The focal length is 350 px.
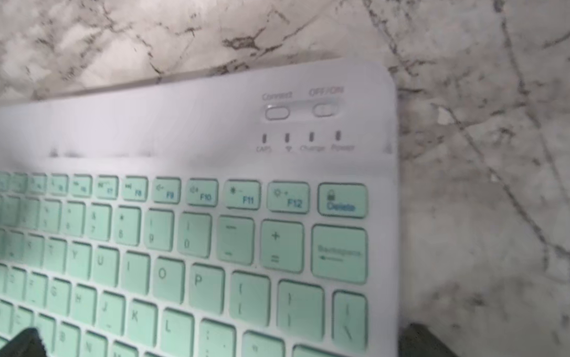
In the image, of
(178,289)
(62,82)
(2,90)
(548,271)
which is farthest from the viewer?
(2,90)

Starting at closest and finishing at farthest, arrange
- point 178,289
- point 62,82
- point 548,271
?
point 548,271
point 178,289
point 62,82

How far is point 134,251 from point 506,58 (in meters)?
0.134

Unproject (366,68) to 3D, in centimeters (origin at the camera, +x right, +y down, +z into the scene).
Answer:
(2.4, -3.3, 11.5)

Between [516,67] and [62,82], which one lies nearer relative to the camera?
[516,67]

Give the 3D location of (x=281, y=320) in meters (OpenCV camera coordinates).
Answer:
(-0.002, 0.040, 0.111)

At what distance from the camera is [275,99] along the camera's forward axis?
0.123 metres

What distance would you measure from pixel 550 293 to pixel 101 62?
0.186 m

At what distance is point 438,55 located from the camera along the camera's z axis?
112 mm

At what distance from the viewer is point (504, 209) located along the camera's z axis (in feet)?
0.346

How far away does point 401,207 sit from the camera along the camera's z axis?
11.3 centimetres

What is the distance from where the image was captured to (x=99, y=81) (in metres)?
0.162

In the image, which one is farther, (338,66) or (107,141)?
(107,141)

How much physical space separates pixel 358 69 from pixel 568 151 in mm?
55

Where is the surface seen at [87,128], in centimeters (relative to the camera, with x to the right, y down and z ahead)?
(-9.7, -2.3, 15.6)

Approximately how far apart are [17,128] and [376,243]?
198 mm

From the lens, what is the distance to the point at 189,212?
0.126 meters

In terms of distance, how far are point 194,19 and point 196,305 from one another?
0.353ft

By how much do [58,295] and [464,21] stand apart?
0.607ft

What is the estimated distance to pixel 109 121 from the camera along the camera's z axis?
0.151 meters

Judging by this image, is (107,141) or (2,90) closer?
(107,141)

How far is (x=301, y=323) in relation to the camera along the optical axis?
0.109 metres

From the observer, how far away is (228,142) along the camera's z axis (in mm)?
124
